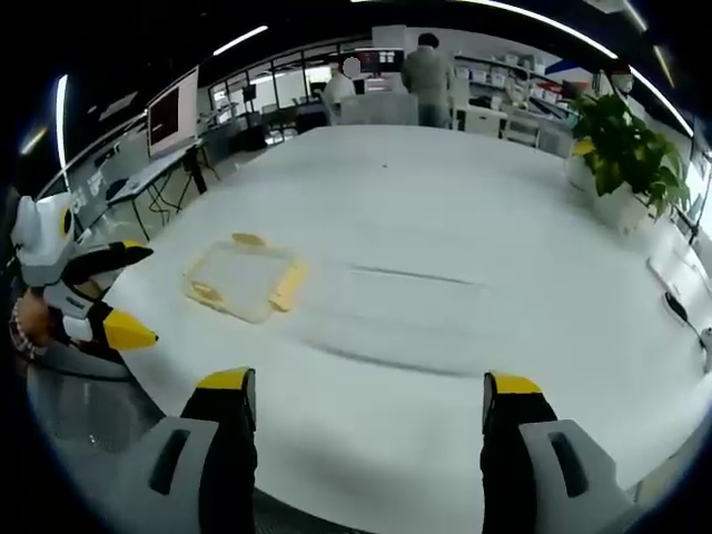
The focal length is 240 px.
**Question:** What distance is the point at <238, 357> from the camera at? Tell me briefly.
**Answer:** Maybe 19.9 centimetres.

**Question:** What distance is the point at <511, 246> from the camera at? Tell me briefly.
**Answer:** Maybe 29.3 centimetres.

**Question:** What distance is the point at <470, 149> from the camera at? Tell me briefly.
**Answer:** Maybe 65.6 centimetres.

**Question:** What distance is the point at <385, 203> from the camera at? Tell me briefly.
**Answer:** Maybe 39.0 centimetres.

**Question:** What distance is the point at <289, 272> from the camera at? Tell me briefly.
**Answer:** Maybe 27.6 centimetres.

**Question:** What distance is the point at <541, 160> from the camera at? Tell me briefly.
**Answer:** Maybe 64.8 centimetres.

**Question:** Please compute the straight-line distance between the point at <289, 272> and the point at <385, 203>. Tell me briefly.
**Answer:** ~20.7 centimetres

